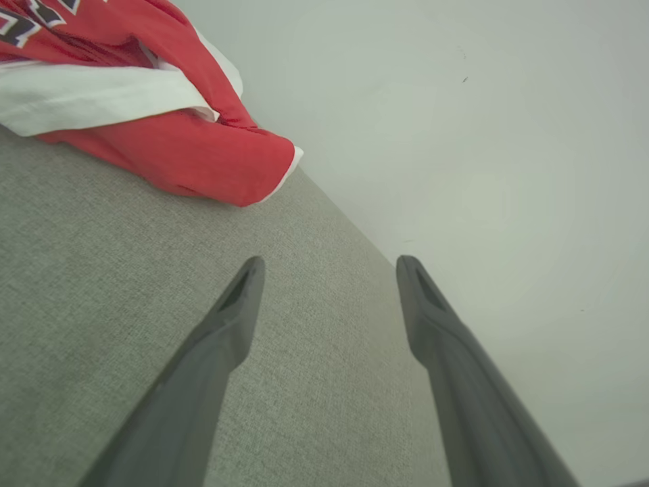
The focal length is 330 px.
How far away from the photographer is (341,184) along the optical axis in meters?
0.629

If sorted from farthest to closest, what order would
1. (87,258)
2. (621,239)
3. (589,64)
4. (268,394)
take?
(621,239) → (589,64) → (268,394) → (87,258)

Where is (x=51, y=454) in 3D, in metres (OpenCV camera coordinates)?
(-0.111, 0.085, 0.122)

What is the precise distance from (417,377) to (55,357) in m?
0.316

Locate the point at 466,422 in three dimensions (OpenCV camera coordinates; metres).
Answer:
(0.028, 0.035, 0.060)

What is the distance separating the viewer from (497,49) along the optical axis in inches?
19.78

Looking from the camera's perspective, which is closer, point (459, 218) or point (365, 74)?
point (365, 74)

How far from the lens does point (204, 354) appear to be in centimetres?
7.2

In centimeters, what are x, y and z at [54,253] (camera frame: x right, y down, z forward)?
(-13.6, 0.5, 16.0)

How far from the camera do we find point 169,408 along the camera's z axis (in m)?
0.059

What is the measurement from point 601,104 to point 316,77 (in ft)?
1.543

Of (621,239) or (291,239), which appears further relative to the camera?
(621,239)

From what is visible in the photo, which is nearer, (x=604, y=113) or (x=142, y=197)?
(x=142, y=197)

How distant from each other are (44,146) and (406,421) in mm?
340

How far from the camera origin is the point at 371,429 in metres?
0.251

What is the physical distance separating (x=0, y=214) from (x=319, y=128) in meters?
0.496

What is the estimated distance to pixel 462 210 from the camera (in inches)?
24.79

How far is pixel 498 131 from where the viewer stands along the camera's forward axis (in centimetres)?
55.8

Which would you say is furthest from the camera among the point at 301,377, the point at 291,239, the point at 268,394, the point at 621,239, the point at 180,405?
the point at 621,239

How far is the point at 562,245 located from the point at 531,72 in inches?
13.49

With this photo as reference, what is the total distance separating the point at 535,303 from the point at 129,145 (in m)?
0.811

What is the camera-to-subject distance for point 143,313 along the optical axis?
0.578 feet

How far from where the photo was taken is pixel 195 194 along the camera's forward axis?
22.7 cm
